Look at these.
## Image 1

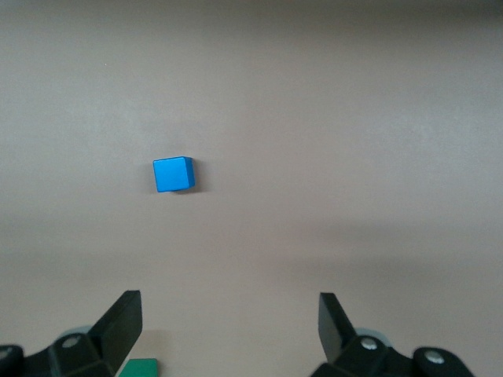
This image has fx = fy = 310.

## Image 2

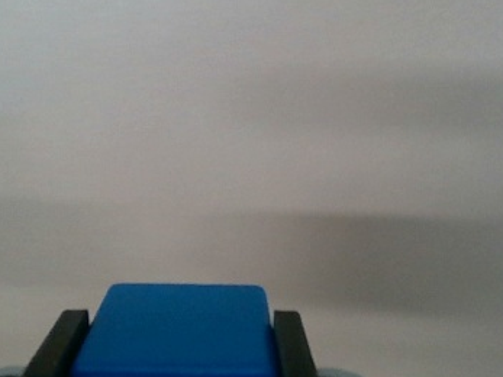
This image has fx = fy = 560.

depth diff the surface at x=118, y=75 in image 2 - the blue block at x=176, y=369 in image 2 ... 17.1 centimetres
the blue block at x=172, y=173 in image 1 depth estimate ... 45.3 centimetres
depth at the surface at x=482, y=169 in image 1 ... 49.7 centimetres
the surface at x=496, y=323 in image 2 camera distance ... 32.6 centimetres
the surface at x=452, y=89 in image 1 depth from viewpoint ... 48.5 centimetres
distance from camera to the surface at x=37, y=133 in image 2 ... 31.8 centimetres
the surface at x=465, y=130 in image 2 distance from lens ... 29.5 centimetres
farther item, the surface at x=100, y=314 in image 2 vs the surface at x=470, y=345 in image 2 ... The surface at x=470, y=345 in image 2
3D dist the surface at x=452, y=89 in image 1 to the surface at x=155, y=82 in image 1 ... 48.0 centimetres
